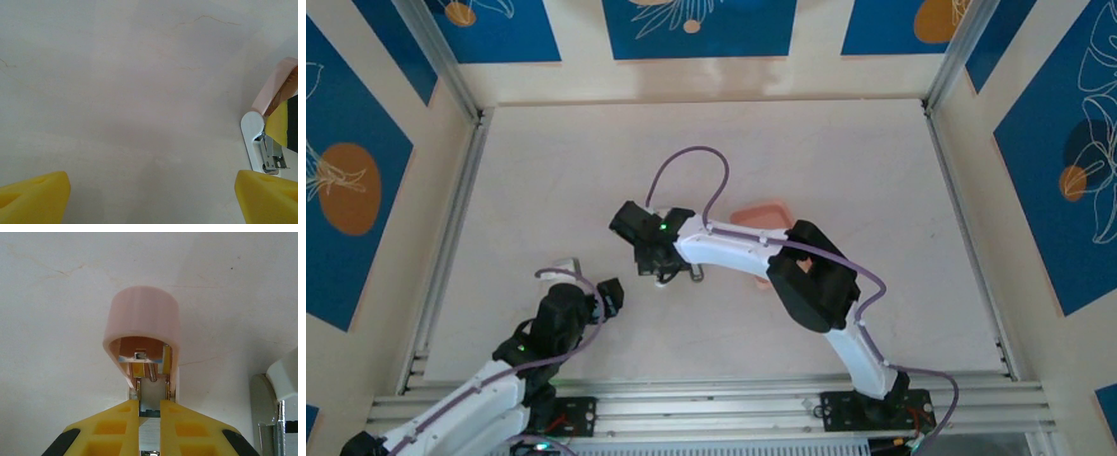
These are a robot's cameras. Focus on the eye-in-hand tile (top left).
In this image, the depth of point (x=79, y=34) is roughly 18 centimetres.
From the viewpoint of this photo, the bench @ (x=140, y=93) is 17 centimetres away.
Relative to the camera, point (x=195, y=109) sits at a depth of 18 centimetres.
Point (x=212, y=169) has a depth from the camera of 16 centimetres.
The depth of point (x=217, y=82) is 21 centimetres.
